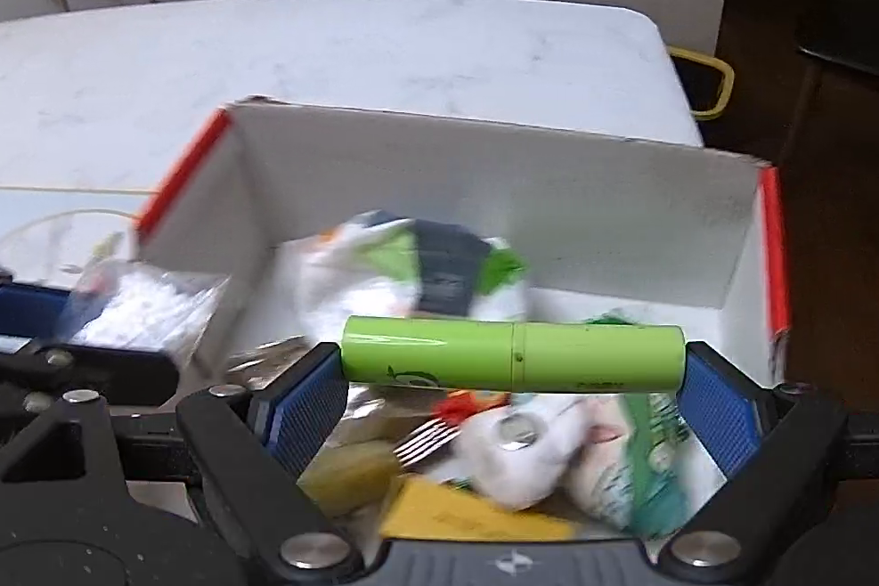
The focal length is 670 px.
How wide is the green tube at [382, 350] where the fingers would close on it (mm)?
14 millimeters
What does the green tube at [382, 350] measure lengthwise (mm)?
72 millimeters
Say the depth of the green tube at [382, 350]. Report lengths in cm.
13.4 centimeters
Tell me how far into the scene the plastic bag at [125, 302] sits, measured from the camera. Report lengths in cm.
19.7 centimeters
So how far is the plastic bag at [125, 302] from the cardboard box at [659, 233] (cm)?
24.6 centimeters
